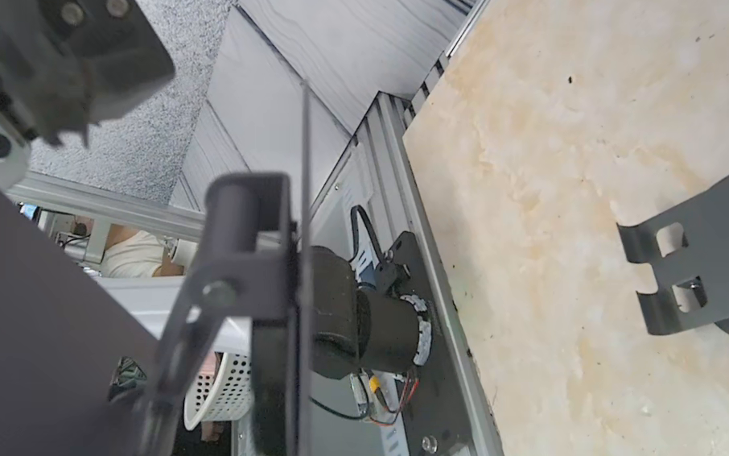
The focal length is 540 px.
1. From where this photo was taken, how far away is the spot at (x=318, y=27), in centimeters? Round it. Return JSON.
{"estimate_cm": 58}
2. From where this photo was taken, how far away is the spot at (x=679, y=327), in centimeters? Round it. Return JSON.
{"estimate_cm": 30}
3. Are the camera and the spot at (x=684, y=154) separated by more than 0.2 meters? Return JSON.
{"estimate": true}
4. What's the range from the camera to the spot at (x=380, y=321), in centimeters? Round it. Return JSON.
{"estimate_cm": 46}
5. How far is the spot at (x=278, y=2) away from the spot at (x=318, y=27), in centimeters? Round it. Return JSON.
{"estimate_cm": 5}
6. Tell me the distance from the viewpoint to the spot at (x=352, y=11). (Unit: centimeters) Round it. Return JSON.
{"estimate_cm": 57}
